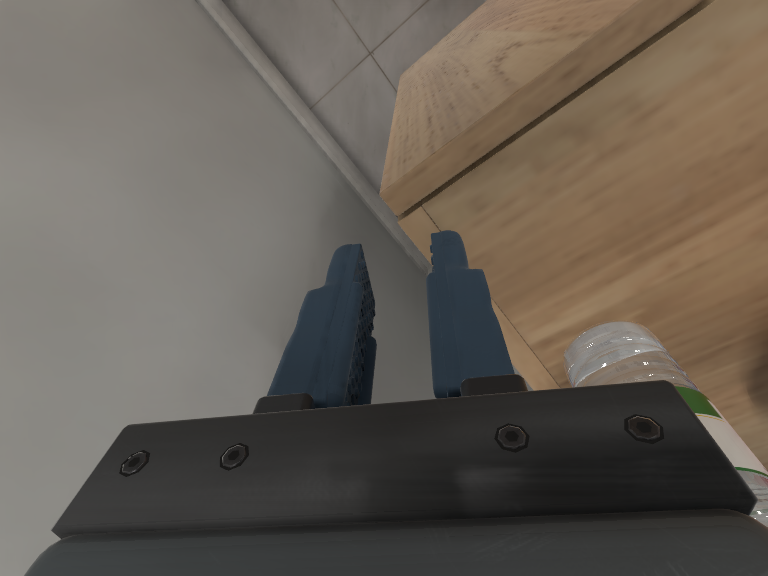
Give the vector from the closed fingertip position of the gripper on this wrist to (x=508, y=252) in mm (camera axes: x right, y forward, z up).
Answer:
(70, 96, 15)

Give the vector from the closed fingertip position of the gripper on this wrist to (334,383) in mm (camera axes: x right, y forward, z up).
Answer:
(-18, -64, -28)

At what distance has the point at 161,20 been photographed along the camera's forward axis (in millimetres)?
622

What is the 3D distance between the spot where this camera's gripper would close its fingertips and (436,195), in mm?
94

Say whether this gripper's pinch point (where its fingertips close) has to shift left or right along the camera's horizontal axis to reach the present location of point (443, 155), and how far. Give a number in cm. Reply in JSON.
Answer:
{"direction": "right", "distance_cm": 2.6}

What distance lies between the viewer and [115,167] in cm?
39.5

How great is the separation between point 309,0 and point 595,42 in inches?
33.59

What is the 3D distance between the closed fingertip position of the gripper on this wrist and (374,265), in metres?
0.666

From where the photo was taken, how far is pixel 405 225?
0.243 metres

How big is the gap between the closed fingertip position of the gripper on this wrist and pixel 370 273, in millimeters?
627

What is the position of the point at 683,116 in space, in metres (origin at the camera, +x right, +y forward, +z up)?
(0.151, 0.203, 0.087)

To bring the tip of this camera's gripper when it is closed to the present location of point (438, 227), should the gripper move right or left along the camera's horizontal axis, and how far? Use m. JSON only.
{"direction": "right", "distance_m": 0.026}

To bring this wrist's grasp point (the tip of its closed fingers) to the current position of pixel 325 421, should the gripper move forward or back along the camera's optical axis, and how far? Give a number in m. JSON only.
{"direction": "back", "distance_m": 0.086}

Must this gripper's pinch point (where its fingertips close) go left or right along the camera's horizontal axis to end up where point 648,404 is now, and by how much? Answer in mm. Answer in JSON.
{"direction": "right", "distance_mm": 32}

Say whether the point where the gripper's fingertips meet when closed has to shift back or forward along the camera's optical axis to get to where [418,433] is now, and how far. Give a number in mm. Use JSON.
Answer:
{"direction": "back", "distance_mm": 92}

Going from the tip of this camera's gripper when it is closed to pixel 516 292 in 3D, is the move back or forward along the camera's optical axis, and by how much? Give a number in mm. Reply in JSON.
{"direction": "forward", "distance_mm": 111}

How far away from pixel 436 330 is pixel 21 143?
15.92 inches

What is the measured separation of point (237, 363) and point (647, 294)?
347 mm

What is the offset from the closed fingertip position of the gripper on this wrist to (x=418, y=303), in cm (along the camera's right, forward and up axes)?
(7.2, 76.4, -4.2)

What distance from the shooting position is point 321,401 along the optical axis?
8.5 centimetres
